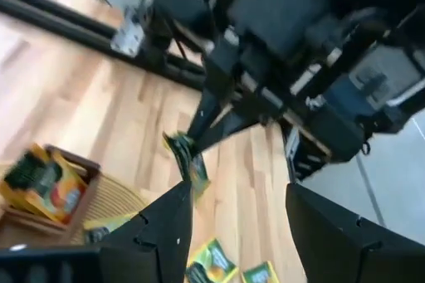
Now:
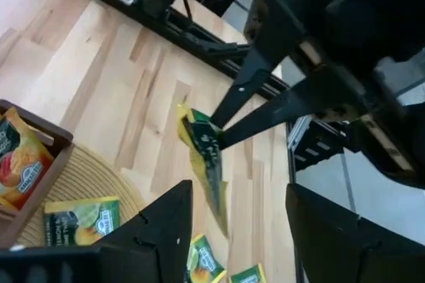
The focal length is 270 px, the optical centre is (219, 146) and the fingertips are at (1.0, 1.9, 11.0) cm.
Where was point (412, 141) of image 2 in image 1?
[314, 131]
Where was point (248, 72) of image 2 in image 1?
[205, 101]
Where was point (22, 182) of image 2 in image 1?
[67, 204]
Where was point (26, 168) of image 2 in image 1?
[69, 193]
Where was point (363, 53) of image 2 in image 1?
[282, 77]
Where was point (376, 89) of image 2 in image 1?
[289, 100]
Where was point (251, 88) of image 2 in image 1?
[208, 111]
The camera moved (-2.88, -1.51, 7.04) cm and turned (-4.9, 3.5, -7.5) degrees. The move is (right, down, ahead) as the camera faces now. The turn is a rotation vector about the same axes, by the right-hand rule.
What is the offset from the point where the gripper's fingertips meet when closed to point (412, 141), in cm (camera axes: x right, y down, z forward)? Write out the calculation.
In image 1: (314, 131)
Lens distortion: small
Without the rotation = (314, 131) rotated by (4.9, -3.5, 7.5) degrees = (299, 120)
Parallax in x = 299 - 412 = -113 px
Pixels from centre = 299 - 219 = 80 px
Depth = (focal length * move right - pixels from centre * move ahead) / parallax = (270 * (-2.88) - 80 * 7.04) / (-113) = (-777.6 - 563.2) / (-113) = -1340.8 / (-113) = 11.9 cm
Right of the camera: about 8.7 cm
Down from the camera: about -0.2 cm
From the fingertips = (right, down, depth) - fingertips = (8.7, -0.2, 11.9) - (1.0, 1.9, 11.0) = (7.7, -2.1, 0.9) cm
If I closed now, would that point be between the fingertips? no
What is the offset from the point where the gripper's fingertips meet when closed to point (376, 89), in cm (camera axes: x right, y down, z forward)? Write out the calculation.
In image 1: (289, 100)
Lens distortion: small
Without the rotation = (289, 100) rotated by (4.9, -3.5, 7.5) degrees = (280, 85)
Parallax in x = 280 - 376 = -96 px
Pixels from centre = 280 - 219 = 61 px
Depth = (focal length * move right - pixels from centre * move ahead) / parallax = (270 * (-2.88) - 61 * 7.04) / (-96) = (-777.6 - 429.44) / (-96) = -1207.04 / (-96) = 12.6 cm
Right of the camera = (x - centre x) * depth / focal length = (376 - 219) * 12.6 / 270 = 7.3 cm
Down from the camera = (y - centre y) * depth / focal length = (89 - 146) * 12.6 / 270 = -2.7 cm
From the fingertips = (right, down, depth) - fingertips = (7.3, -2.7, 12.6) - (1.0, 1.9, 11.0) = (6.3, -4.6, 1.6) cm
If I closed now, would that point be between the fingertips? no
